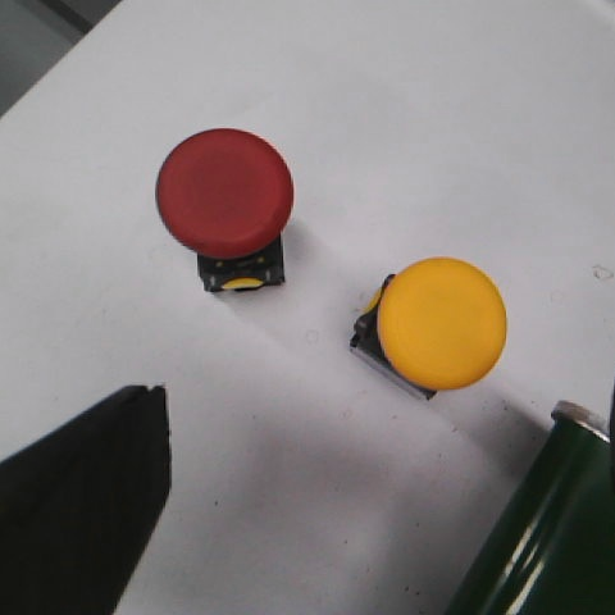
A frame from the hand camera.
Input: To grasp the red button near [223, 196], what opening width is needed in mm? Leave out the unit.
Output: 38
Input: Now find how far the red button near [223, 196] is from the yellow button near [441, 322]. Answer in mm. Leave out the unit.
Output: 72
